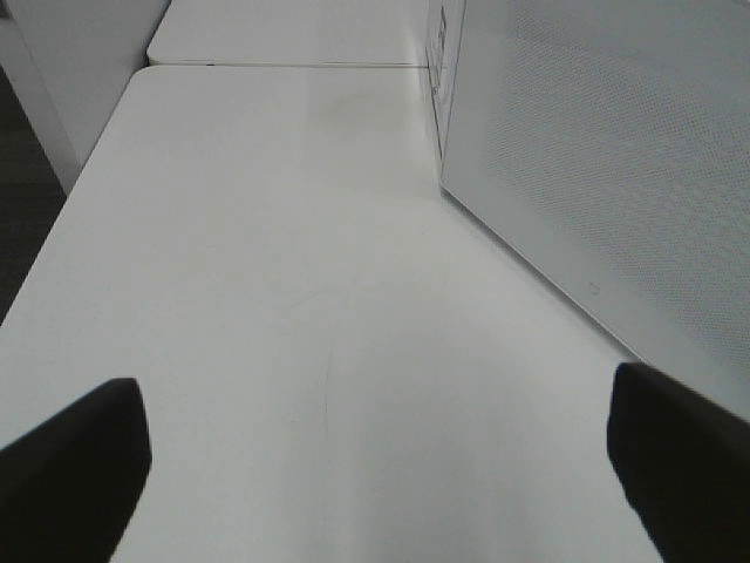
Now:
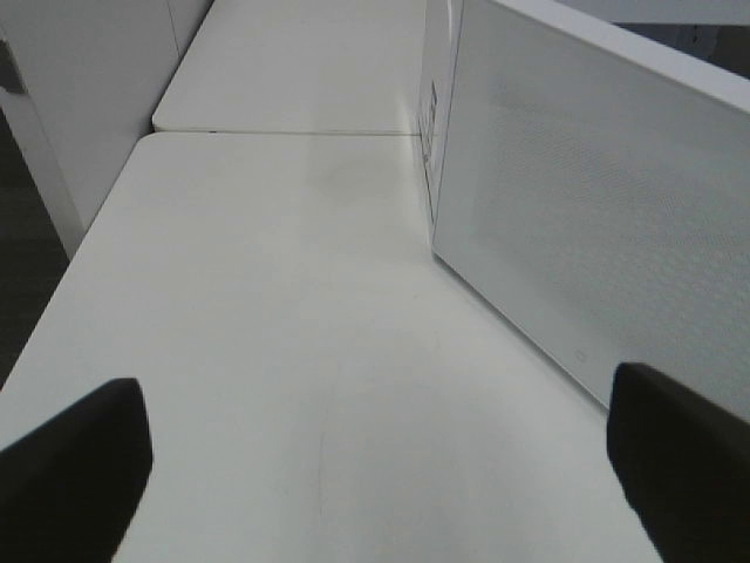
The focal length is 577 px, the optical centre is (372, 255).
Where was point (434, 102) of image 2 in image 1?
[443, 27]
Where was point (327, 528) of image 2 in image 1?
[335, 459]
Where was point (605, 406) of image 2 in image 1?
[618, 340]
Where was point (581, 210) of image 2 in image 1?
[601, 135]
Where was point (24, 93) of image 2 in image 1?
[8, 17]
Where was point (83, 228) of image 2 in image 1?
[79, 163]
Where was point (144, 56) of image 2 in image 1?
out of view
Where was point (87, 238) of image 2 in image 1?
[83, 174]
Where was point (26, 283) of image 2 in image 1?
[29, 228]
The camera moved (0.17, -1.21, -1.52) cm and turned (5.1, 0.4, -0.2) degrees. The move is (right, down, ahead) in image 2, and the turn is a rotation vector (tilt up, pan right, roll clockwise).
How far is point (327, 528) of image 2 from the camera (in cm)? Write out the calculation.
Match in image 1: (335, 459)
Lens distortion: small
Corrected for the turn = (335, 459) rotated by (-5.1, -0.4, 0.2) degrees = (329, 519)
Parallax in y = 519 - 528 = -9 px, too small to triangulate
Estimated depth ≈ 37.7 cm
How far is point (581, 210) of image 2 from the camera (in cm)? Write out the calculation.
Match in image 1: (601, 135)
Lens distortion: small
Corrected for the turn = (601, 135) rotated by (-5.1, -0.4, 0.2) degrees = (593, 189)
Parallax in y = 189 - 210 = -21 px
Pixels from centre = 189 - 255 = -66 px
Depth = (focal length · move down - pixels from centre · move ahead) / parallax = (577 · (-1.21) - (-66) · (-1.52)) / (-21) = (-698.17 - 100.32) / (-21) = -798.49 / (-21) = 38.0 cm
